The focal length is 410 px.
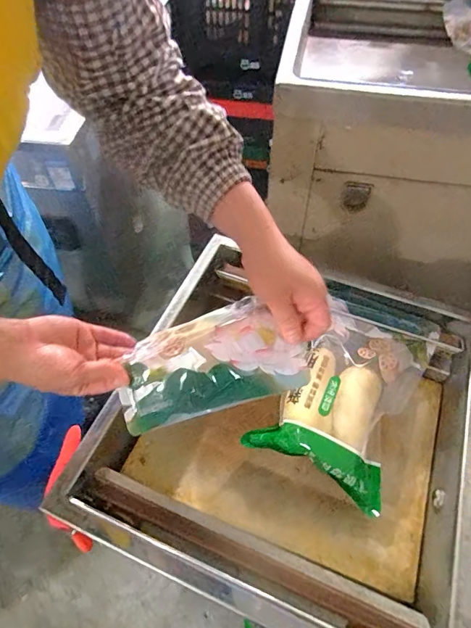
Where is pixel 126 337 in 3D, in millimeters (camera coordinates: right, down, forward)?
(-123, 27, 459)

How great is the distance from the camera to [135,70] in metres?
0.343

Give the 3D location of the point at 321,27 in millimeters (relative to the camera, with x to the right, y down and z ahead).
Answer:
(162, -541, 770)

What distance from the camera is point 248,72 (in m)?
1.002

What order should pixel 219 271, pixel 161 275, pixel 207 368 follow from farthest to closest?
1. pixel 161 275
2. pixel 219 271
3. pixel 207 368

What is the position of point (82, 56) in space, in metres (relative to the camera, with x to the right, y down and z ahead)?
(-0.116, -0.195, 0.307)

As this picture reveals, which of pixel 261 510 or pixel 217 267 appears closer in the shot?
pixel 261 510

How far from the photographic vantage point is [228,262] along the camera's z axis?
629 millimetres

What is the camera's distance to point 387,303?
58.2 centimetres

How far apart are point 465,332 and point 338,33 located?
600 millimetres

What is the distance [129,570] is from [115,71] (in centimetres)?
99.9

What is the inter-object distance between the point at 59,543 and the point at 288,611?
0.808 meters

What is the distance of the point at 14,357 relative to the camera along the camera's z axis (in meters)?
0.368

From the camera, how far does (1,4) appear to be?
202 mm

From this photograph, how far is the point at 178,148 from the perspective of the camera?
383mm

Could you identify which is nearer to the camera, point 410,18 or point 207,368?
point 207,368

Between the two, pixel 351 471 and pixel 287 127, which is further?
pixel 287 127

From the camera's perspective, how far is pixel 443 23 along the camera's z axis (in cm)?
67.2

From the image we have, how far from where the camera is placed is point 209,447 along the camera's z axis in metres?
0.536

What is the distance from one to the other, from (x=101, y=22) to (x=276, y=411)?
18.63 inches

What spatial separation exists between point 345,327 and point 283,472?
0.211 m

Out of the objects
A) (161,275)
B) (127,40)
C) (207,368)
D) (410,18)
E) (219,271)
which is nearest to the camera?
(127,40)

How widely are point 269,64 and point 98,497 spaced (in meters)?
0.982
